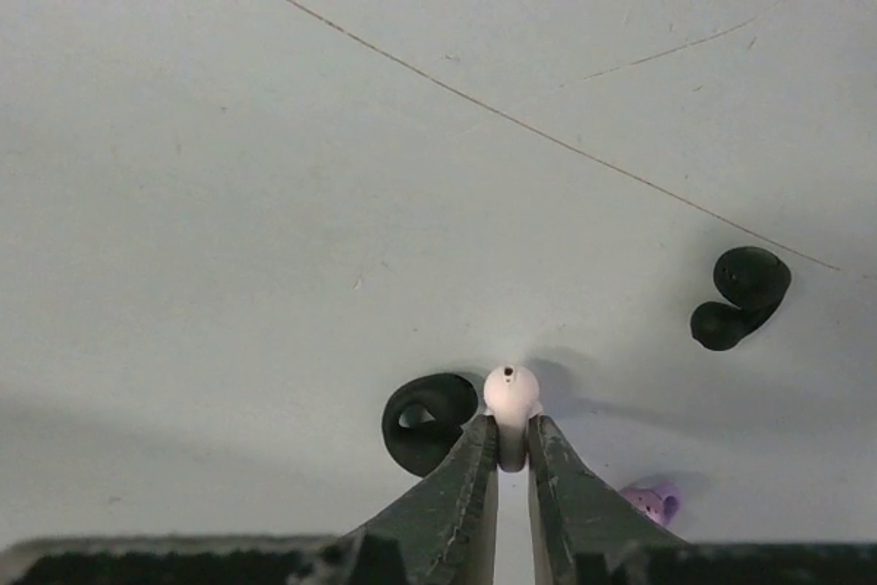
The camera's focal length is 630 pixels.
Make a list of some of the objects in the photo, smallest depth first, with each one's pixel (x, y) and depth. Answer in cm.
1. black curved object: [753, 280], 14.6 cm
2. black curved object: [450, 401], 14.9 cm

